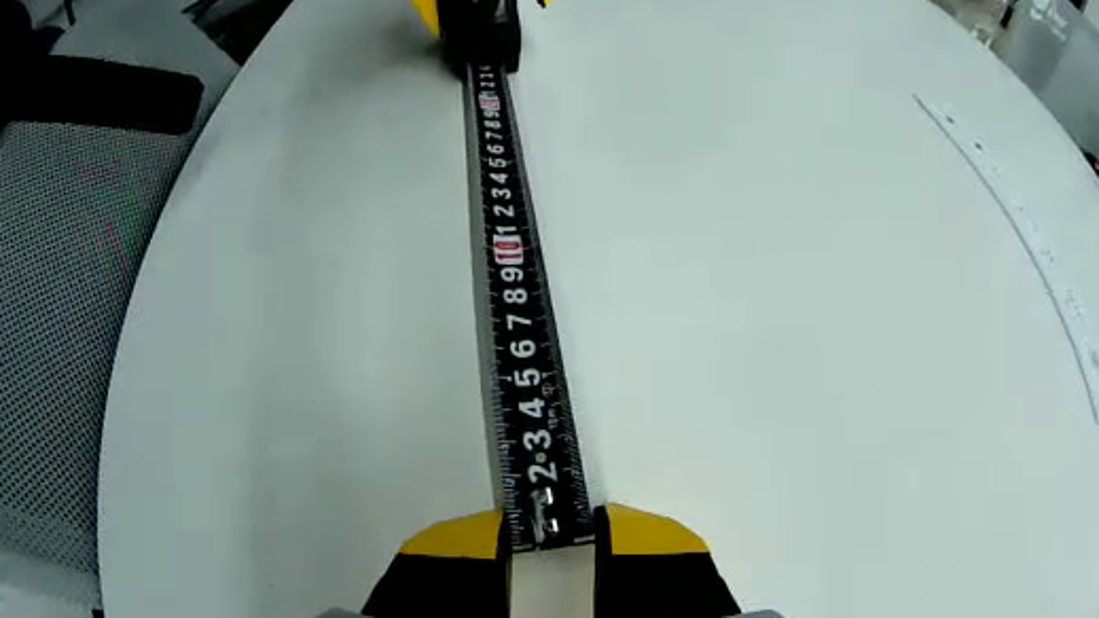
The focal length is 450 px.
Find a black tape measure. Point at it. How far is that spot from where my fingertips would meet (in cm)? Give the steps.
Where the fingertips would meet: pixel (567, 494), depth ≈ 12.5 cm
Black tape measure: pixel (545, 506), depth ≈ 11.4 cm
Ahead = object depth - fingertip depth = 11.4 - 12.5 = -1.1 cm
Right of the fingertips ≈ -0.7 cm
Down from the fingertips ≈ -0.2 cm
Straight-line distance = √(ahead² + right² + down²) = √((-1.1)² + (-0.7)² + (-0.2)²) = 1.3 cm
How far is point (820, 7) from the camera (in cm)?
33.1
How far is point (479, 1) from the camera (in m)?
0.208
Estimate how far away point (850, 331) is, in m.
0.156
